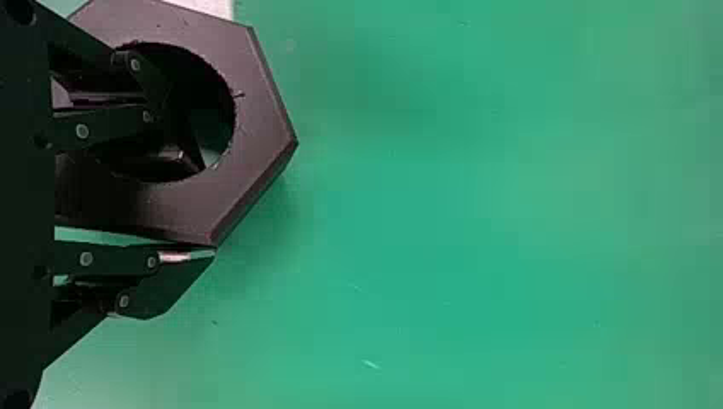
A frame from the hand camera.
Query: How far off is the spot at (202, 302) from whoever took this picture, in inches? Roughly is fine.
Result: 7 inches.
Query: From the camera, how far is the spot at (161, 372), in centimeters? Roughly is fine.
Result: 17 centimeters.
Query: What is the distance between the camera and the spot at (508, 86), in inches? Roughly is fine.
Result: 11 inches.
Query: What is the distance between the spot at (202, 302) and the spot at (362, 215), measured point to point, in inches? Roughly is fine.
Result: 4 inches.
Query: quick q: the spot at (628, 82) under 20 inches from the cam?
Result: Yep.
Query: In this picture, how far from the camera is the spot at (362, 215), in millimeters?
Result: 214 millimeters.
